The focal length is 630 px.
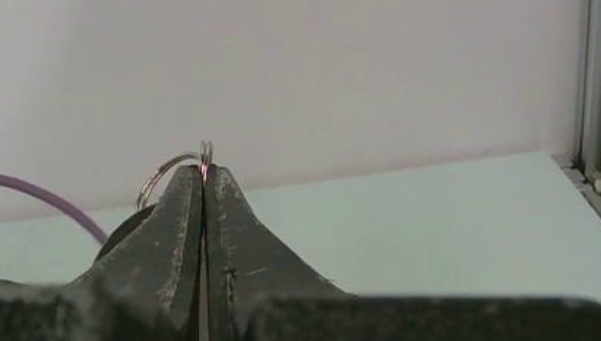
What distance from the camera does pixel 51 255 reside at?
2.366 ft

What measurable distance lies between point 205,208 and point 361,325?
8.3cm

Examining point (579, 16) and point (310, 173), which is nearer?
point (579, 16)

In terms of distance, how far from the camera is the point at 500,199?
2.343 feet

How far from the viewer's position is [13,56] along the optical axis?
0.680 m

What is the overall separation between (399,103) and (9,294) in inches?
28.64

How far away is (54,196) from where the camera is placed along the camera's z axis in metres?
0.780

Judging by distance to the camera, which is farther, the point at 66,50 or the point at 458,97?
the point at 458,97

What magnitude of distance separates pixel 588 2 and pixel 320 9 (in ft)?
0.916

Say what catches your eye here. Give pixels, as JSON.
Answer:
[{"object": "silver ring", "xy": [174, 169]}]

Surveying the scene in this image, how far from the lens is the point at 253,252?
0.093m

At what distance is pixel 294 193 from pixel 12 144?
0.354 meters

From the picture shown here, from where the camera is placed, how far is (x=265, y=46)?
27.40 inches

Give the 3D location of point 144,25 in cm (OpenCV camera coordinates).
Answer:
(-17.4, -16.0, 67.2)

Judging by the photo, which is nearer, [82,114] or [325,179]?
[82,114]

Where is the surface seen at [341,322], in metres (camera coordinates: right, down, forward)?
(0.002, 0.008, 0.035)

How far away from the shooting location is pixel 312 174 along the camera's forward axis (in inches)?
31.05

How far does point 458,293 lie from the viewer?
23.96 inches
